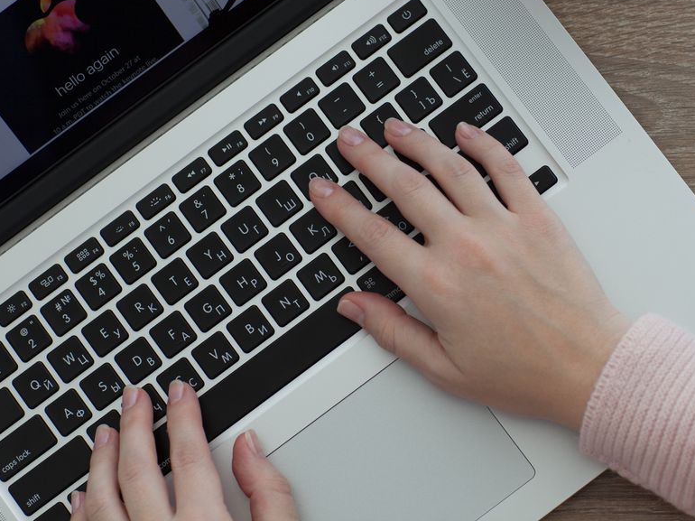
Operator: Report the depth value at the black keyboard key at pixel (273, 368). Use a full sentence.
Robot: Relative to the camera, the black keyboard key at pixel (273, 368) sits at a depth of 0.497 metres.
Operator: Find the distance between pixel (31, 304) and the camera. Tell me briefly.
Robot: Pixel (31, 304) has a depth from the camera of 0.504 metres.
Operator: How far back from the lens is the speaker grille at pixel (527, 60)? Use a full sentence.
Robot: The depth of the speaker grille at pixel (527, 60) is 0.510 metres.
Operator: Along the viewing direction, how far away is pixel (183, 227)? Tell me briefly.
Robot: The camera sees pixel (183, 227) at a depth of 0.502 metres.
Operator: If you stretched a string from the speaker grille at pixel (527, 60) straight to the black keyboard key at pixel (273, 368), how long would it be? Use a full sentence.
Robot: A straight line from the speaker grille at pixel (527, 60) to the black keyboard key at pixel (273, 368) would be 0.174 metres long.
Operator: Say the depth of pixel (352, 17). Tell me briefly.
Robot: Pixel (352, 17) appears at a camera distance of 0.510 metres.
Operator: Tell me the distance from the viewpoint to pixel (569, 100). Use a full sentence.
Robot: By my estimate, pixel (569, 100) is 0.509 metres from the camera.
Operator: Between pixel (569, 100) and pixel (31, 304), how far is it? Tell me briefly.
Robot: distance from pixel (31, 304) to pixel (569, 100) is roughly 0.252 metres
